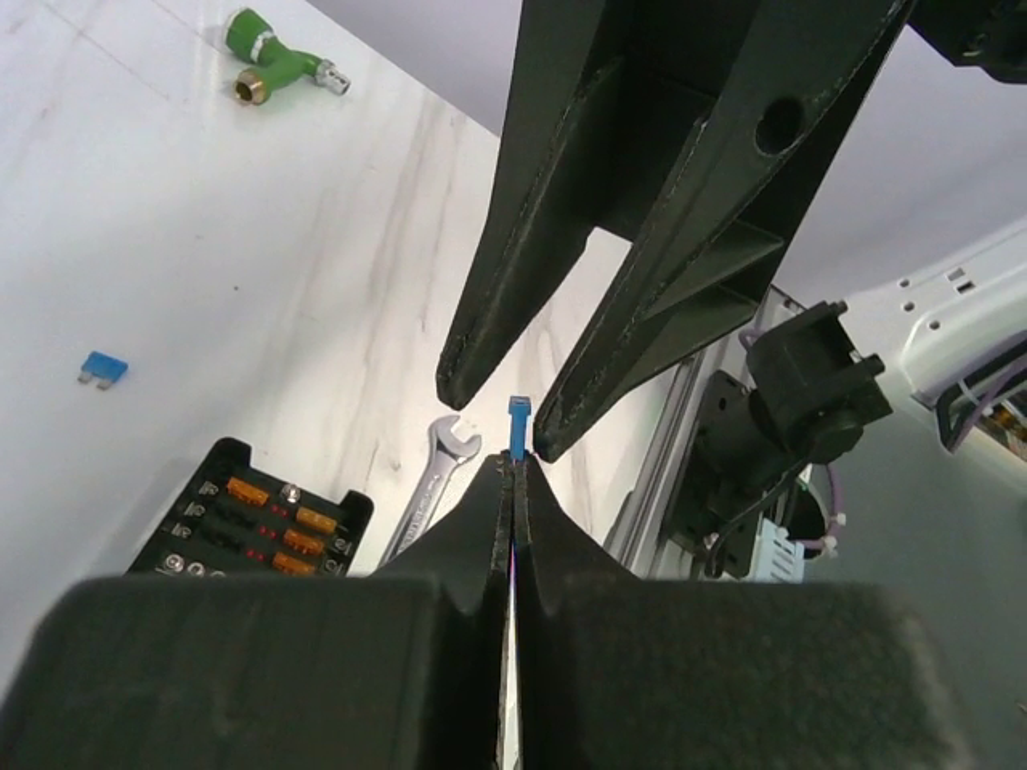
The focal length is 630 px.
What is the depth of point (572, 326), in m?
0.532
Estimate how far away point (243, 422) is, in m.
0.355
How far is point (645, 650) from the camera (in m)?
0.032
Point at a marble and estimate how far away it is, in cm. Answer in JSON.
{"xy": [268, 257], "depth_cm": 43.6}
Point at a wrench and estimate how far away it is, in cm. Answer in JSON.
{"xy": [451, 453], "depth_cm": 39.7}
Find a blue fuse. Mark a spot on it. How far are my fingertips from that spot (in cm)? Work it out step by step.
Where the fingertips would meet: pixel (487, 463), depth ≈ 15.0 cm
Blue fuse: pixel (101, 368), depth ≈ 33.6 cm
Forward = object depth - fingertip depth = 33.6 - 15.0 = 18.6 cm
Right of the fingertips ≈ -21.6 cm
Down from the fingertips ≈ -2.8 cm
Distance = sqrt(forward^2 + right^2 + down^2) = sqrt(18.6^2 + (-21.6)^2 + (-2.8)^2) = 28.6 cm
